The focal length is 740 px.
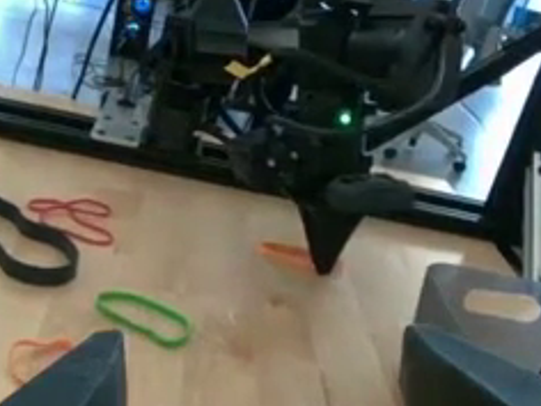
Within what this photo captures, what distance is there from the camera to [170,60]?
2.404ft

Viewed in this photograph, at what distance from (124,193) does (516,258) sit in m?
0.41

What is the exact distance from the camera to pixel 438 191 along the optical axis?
87.3 centimetres

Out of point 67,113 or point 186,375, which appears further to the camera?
point 67,113

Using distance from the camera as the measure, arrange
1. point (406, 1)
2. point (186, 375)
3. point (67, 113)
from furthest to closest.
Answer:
point (67, 113)
point (406, 1)
point (186, 375)

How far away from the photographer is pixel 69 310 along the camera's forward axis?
49.1cm

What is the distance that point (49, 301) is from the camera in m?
0.49

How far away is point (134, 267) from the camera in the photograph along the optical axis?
1.862ft

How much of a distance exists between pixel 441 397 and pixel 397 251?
0.65 m

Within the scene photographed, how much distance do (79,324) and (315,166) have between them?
222 millimetres

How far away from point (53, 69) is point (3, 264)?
10.741 feet

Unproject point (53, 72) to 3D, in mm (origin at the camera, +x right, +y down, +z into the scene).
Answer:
(-1061, -636, 3543)

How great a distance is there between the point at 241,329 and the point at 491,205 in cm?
40.0

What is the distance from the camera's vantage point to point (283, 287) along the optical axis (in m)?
0.60

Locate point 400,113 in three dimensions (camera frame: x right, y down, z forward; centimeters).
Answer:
(8.7, -6.1, 52.8)

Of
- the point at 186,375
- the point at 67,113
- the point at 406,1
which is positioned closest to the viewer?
the point at 186,375

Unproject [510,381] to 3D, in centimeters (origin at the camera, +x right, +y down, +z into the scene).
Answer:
(2.7, 2.0, 8.6)

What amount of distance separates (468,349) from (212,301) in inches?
18.20

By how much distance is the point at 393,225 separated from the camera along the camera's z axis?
31.28 inches

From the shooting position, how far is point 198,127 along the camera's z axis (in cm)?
77.5

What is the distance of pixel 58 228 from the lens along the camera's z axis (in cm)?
59.4

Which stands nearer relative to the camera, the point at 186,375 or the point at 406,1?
the point at 186,375
